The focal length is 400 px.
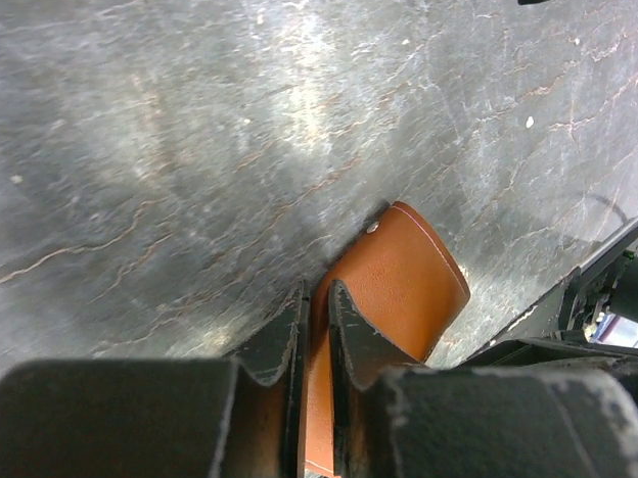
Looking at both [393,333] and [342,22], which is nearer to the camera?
[342,22]

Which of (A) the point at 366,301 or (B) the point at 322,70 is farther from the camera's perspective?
(A) the point at 366,301

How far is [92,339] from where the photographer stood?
4.34 inches

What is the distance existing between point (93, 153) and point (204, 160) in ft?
0.092

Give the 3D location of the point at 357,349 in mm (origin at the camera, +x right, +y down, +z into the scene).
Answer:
(8, 24, 85)

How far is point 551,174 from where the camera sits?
25.7cm

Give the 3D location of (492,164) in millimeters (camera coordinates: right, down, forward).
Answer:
(91, -39, 209)

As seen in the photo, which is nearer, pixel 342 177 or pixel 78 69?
pixel 78 69

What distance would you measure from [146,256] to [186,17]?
63 millimetres

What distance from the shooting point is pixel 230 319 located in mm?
137

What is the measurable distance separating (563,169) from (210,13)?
255 mm

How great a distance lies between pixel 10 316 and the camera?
9.6 centimetres

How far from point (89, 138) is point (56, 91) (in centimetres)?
1.1

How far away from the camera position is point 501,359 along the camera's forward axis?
19.8 centimetres

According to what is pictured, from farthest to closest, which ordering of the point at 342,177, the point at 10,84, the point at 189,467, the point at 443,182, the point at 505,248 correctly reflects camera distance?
the point at 505,248
the point at 443,182
the point at 342,177
the point at 10,84
the point at 189,467

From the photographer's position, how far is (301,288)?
13.7 cm

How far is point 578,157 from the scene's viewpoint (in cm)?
27.6

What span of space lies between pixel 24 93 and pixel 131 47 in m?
0.025

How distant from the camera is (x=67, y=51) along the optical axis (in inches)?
3.43

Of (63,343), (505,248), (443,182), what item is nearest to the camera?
(63,343)

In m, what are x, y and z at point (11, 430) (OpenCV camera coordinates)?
(-0.024, 0.015, 0.031)

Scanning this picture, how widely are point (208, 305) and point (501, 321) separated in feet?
0.757

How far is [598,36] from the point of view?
0.236 metres
